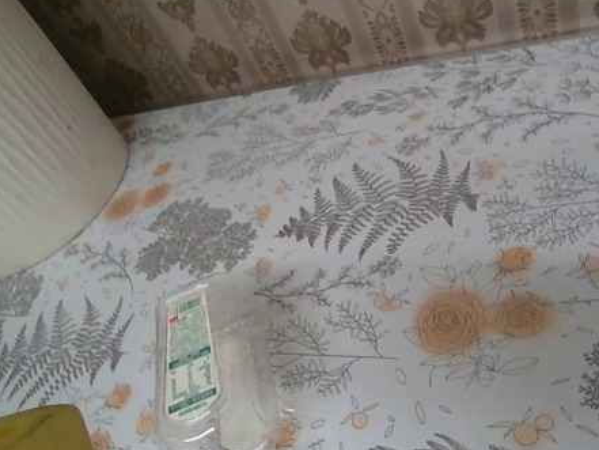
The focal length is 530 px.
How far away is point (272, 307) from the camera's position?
378mm

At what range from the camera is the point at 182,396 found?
286 mm

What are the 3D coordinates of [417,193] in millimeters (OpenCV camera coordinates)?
(88, -23, 387)

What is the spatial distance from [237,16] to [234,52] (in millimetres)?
46

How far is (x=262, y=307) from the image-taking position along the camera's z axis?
38.2cm

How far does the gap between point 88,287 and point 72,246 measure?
0.074 meters

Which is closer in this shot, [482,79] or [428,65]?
[482,79]

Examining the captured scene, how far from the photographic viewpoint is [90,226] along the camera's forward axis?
550 mm

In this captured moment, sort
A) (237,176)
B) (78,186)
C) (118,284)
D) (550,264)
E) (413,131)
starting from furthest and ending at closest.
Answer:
(78,186) → (237,176) → (118,284) → (413,131) → (550,264)

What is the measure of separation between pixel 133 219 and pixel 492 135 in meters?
0.338

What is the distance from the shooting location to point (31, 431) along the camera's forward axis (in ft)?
0.271

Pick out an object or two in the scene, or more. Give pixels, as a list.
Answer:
- clear white-labelled bottle (198, 374)

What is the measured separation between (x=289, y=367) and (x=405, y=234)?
0.120 metres

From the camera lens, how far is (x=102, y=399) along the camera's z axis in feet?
1.287

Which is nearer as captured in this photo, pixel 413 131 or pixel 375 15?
pixel 413 131

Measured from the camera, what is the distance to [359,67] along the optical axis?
1.836ft

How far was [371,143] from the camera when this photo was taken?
447 mm

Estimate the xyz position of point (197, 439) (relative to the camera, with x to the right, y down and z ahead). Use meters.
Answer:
(-0.051, 0.108, 0.272)
